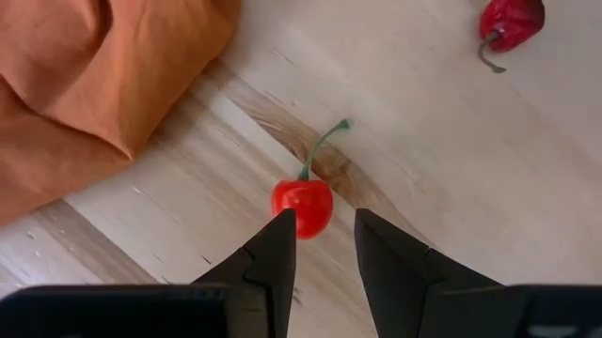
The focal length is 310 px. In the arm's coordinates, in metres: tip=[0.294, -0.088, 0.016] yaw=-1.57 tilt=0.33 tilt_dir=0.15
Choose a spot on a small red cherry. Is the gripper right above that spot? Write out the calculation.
Small red cherry: at (303, 205)
Where the gripper would land: (329, 215)
Gap right in the image ~ -0.011 m
Gap up in the image ~ 0.005 m
Image right, in the arm's axes = (cos(yaw), sin(yaw)) = (cos(-1.57), sin(-1.57)) = (0.001, -1.000)
Image up, in the arm's axes = (-sin(yaw), cos(yaw)) = (1.000, 0.001)
Move = gap right * image right + gap up * image up = -0.011 * (0.001, -1.000) + 0.005 * (1.000, 0.001) = (0.005, 0.011) m
Goal = tip + move = (0.294, -0.088) + (0.005, 0.011) = (0.299, -0.077) m
Distance to move = sqrt(0.005**2 + 0.011**2) = 0.012 m
Lined up (within 0.02 m)? 0.012 < 0.02, so yes
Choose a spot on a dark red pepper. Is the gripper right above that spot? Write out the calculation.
Dark red pepper: at (508, 23)
Where the gripper would land: (329, 215)
Gap right in the image ~ 0.072 m
Gap up in the image ~ 0.079 m
Image right, in the arm's axes = (cos(yaw), sin(yaw)) = (cos(-1.57), sin(-1.57)) = (0.001, -1.000)
Image up, in the arm's axes = (-sin(yaw), cos(yaw)) = (1.000, 0.001)
Move = gap right * image right + gap up * image up = 0.072 * (0.001, -1.000) + 0.079 * (1.000, 0.001) = (0.079, -0.072) m
Goal = tip + move = (0.294, -0.088) + (0.079, -0.072) = (0.373, -0.160) m
Distance to move = sqrt(0.079**2 + (-0.072)**2) = 0.107 m
Lined up (within 0.02 m)? 0.107 >= 0.02, so no
